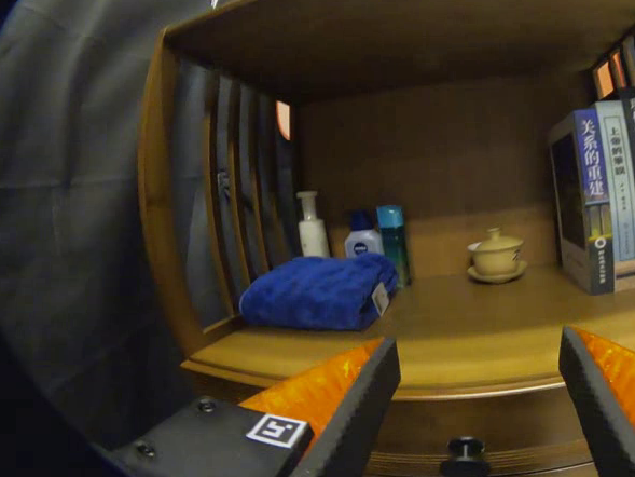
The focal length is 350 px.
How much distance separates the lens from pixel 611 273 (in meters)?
0.30

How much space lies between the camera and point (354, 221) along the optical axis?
594 mm

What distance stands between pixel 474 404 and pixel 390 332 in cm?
16.3

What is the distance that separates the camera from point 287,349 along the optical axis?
1.241ft

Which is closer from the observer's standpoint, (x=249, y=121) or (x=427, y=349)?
(x=427, y=349)

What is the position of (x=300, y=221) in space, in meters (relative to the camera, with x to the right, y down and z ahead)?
(-0.031, -0.032, 0.629)

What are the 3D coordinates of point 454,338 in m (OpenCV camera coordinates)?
(0.129, 0.119, 0.328)

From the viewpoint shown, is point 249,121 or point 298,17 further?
point 249,121

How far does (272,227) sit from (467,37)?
1.432 feet

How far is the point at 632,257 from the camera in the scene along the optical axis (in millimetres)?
283

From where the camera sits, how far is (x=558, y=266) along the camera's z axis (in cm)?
47.7

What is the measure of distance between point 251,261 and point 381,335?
0.745 ft

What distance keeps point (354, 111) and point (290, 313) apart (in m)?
0.45

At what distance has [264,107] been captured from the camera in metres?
0.60

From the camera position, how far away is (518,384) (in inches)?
8.42

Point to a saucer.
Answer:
[497,278]

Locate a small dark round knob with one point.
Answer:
(465, 450)

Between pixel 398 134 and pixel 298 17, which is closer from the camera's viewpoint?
pixel 298 17

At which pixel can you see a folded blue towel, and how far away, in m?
(319,291), 0.417 m

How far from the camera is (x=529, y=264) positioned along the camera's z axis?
52.3 centimetres
